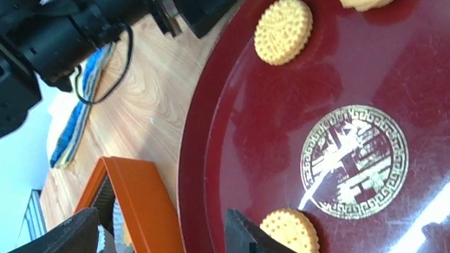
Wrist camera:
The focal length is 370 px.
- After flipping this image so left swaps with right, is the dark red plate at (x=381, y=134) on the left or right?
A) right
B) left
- B) left
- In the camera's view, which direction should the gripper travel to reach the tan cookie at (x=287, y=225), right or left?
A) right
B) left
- A) right
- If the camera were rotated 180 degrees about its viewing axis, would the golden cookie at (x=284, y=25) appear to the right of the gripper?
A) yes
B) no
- B) no
